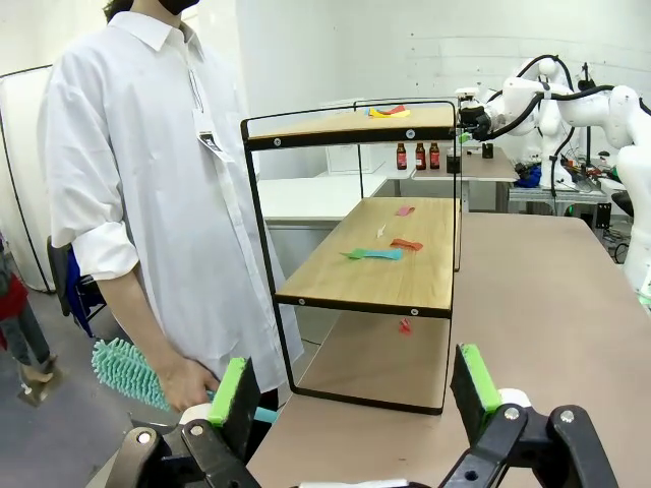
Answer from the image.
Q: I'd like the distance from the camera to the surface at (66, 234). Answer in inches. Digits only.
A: 17
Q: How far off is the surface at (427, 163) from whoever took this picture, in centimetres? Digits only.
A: 213
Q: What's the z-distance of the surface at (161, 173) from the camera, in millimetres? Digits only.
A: 497
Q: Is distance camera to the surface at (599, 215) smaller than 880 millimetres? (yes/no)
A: No
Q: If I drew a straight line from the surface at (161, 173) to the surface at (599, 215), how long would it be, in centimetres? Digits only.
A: 221
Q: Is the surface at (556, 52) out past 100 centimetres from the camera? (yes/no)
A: Yes
